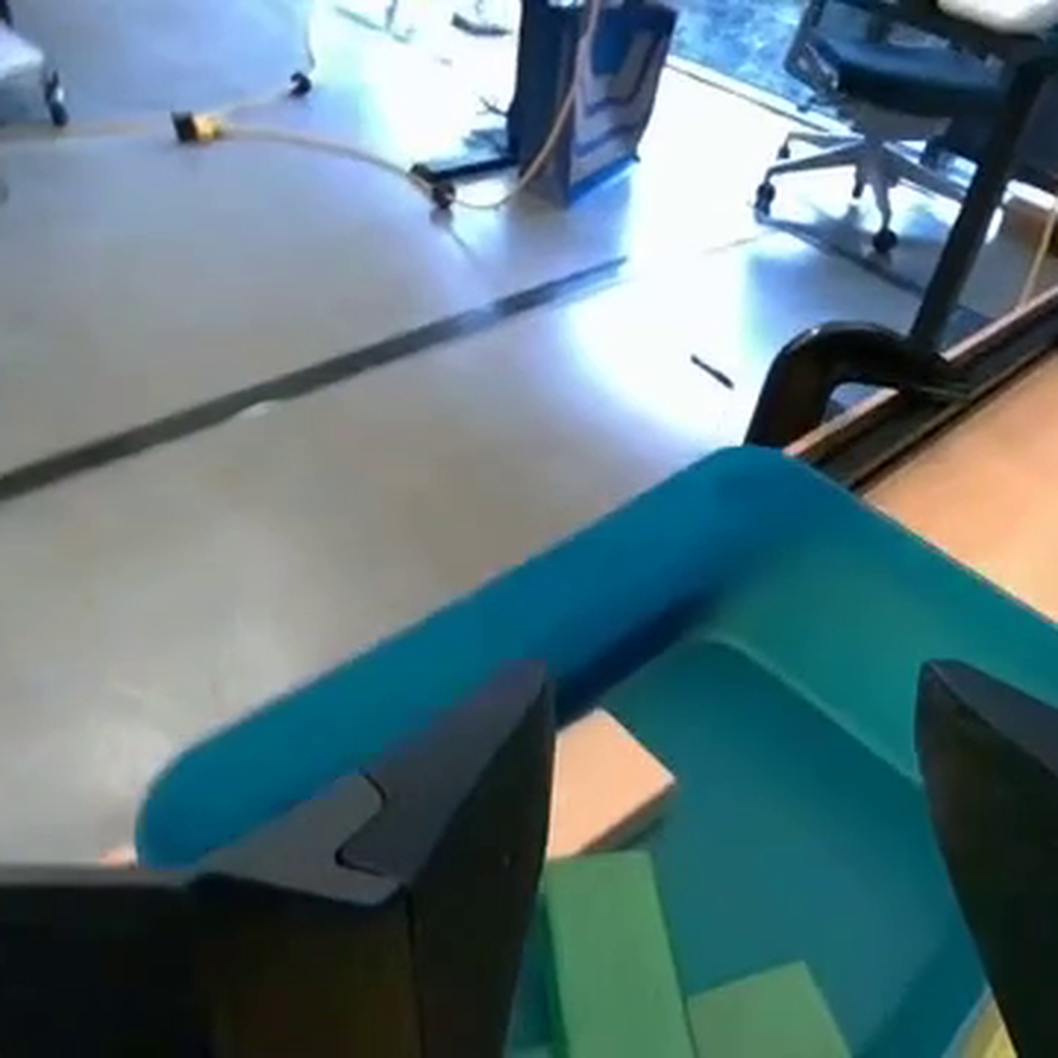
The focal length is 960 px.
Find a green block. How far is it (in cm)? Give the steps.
Position in the image: (621, 1018)
Opposite edges: (554, 961), (671, 953)
Size in the image = sqrt((671 - 554)^2 + (961 - 953)^2) = 117 px
True size: about 2.4 cm
Distance = focal length * true size / size in the image = 960 * 2.4 / 117 = 19.7 cm
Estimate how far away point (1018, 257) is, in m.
2.594
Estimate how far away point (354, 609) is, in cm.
141.4
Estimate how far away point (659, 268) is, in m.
2.429
